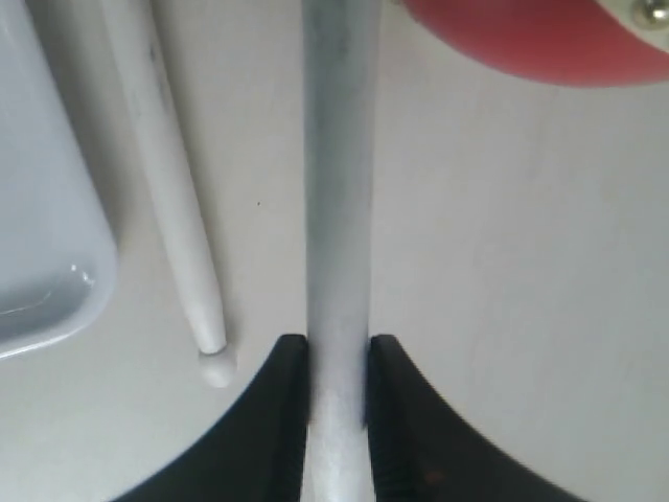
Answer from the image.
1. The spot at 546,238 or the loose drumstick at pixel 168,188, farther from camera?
The spot at 546,238 is farther.
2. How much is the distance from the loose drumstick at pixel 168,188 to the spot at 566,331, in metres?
The distance is about 0.197 m.
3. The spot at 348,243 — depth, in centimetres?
It's 11.0 cm away.
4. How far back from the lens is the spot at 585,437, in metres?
Somewhere near 0.285 m.
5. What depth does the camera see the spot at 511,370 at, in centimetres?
Somewhere near 25.3 cm.
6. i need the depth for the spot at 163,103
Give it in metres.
It's roughly 0.167 m from the lens.
